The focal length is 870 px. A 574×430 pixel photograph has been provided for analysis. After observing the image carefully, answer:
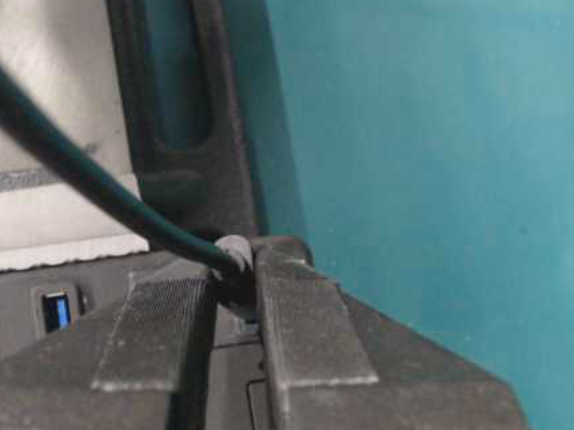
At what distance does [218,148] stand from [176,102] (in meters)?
0.023

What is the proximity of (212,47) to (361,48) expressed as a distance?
0.045 m

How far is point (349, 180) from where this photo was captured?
25.1cm

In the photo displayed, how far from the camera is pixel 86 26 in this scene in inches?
8.58

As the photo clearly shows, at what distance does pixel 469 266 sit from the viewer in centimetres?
25.1

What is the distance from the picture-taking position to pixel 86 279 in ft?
0.599

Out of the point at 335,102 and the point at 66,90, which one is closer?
the point at 66,90

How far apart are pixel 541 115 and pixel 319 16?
7.2 centimetres

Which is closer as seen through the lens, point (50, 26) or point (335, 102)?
point (50, 26)

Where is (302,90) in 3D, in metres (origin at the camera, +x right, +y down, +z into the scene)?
(0.004, -0.036, 0.253)

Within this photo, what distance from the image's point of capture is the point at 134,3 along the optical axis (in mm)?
246

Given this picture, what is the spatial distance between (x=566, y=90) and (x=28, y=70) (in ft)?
0.510

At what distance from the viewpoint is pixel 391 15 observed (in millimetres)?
260

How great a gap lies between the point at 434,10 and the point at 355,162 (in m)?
0.052

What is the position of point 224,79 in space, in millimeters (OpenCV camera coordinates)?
(-17, -37, 241)

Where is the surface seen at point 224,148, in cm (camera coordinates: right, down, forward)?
(-1.7, -1.8, 23.7)

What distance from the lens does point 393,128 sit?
255 millimetres

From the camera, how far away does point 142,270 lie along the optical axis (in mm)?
186

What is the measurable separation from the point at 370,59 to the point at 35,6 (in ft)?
0.316

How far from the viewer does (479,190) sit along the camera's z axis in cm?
25.6

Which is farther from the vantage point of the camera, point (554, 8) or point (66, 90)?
point (554, 8)
